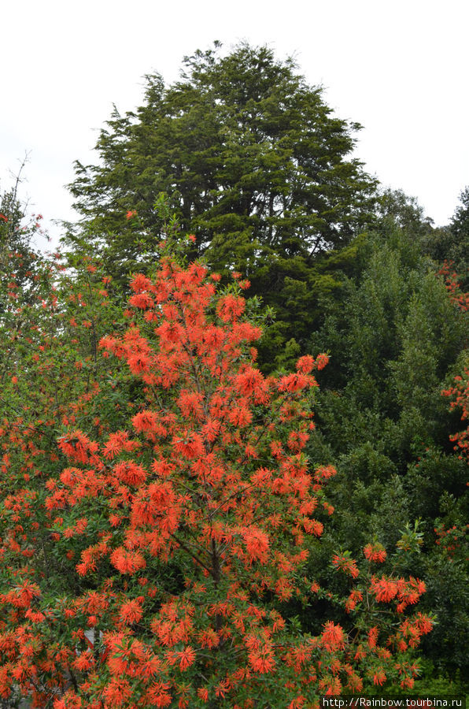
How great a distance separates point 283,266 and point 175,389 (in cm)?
875

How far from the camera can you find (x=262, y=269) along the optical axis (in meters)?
12.8

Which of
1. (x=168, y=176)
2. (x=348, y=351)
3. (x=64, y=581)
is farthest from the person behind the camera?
(x=168, y=176)

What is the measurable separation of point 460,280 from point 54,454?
14830 millimetres

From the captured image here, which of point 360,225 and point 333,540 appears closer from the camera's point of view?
point 333,540

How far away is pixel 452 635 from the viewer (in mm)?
6488

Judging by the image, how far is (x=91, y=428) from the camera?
5.85m

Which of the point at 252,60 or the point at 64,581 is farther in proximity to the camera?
the point at 252,60

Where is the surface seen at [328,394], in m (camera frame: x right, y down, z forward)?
(2.37, 1.00, 11.27)

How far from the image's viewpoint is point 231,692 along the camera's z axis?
13.7 feet

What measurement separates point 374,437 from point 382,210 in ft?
53.2

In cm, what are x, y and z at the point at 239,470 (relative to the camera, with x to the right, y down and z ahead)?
(6, 125, 483)

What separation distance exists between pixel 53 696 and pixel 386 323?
10378mm

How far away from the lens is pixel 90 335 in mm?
7414

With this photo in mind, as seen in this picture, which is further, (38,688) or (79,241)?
(79,241)

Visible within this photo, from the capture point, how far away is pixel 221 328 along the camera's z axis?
4938 millimetres

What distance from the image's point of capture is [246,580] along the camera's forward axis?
490 cm

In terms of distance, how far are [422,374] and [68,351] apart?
7.54 meters

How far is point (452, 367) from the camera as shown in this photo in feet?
31.7

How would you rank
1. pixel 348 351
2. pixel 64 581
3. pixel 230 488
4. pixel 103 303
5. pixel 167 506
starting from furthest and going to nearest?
pixel 348 351 → pixel 103 303 → pixel 64 581 → pixel 230 488 → pixel 167 506

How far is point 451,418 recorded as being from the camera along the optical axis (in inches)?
368

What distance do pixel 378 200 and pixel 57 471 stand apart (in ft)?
52.2

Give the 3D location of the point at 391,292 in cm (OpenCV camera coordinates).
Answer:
(440, -173, 1255)
